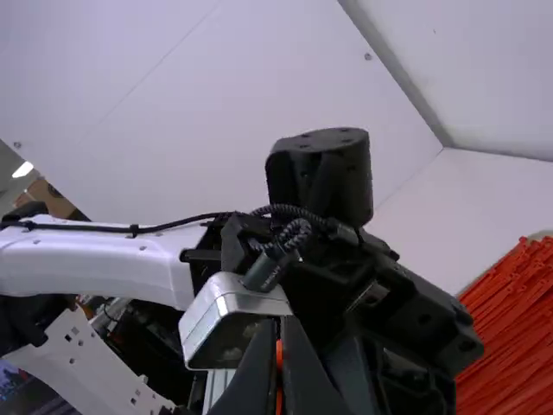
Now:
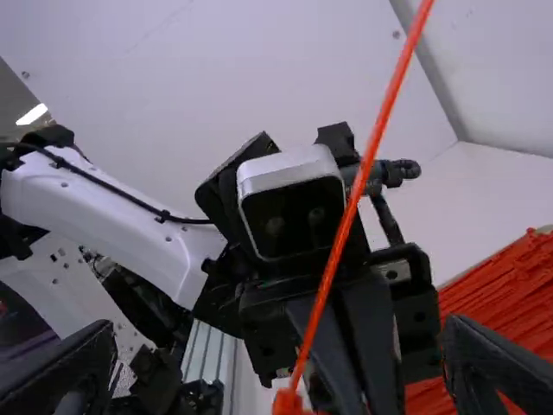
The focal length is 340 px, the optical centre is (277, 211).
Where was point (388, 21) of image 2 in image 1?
[357, 44]
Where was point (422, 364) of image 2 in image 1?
moved
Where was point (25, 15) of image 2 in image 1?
[11, 90]
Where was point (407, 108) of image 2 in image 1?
[389, 123]
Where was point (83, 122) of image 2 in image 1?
[77, 182]
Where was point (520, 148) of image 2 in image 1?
[503, 150]
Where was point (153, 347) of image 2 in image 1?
[172, 407]
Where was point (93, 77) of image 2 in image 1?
[82, 138]
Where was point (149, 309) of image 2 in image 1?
[165, 346]
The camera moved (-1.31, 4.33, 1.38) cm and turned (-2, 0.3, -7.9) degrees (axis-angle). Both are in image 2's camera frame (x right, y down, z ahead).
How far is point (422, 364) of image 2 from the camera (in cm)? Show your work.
In image 1: it moved, so can't triangulate
Depth ≈ 17.4 cm
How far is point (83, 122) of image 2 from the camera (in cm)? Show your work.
In image 1: (77, 182)
Lens distortion: small
With the camera's turn undone = (77, 182) rotated by (2, -0.3, 7.9) degrees = (80, 142)
Shift in y = 142 − 122 = 20 px
Pixels from centre = 142 − 211 = -69 px
Depth = (focal length × move down − pixels from centre × move ahead) / shift = (340 × 4.33 − (-69) × 1.38) / 20 = (1472.2 − (-95.22)) / 20 = 1567.42 / 20 = 78.4 cm
